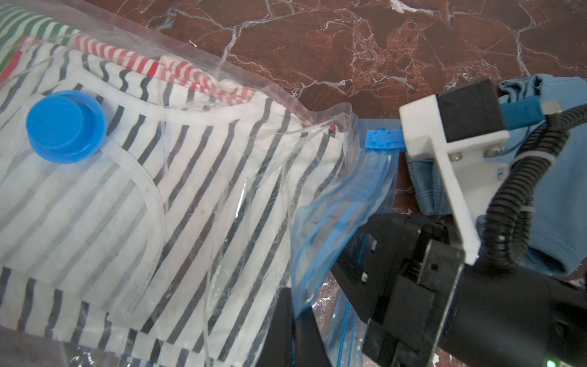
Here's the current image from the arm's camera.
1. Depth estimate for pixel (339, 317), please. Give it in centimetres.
17.5cm
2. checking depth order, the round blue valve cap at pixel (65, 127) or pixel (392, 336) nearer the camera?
Pixel (392, 336)
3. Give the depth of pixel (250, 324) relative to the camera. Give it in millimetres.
160mm
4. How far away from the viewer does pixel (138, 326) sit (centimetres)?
15.4cm
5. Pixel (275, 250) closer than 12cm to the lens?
No
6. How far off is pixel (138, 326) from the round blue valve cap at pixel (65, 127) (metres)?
0.152m
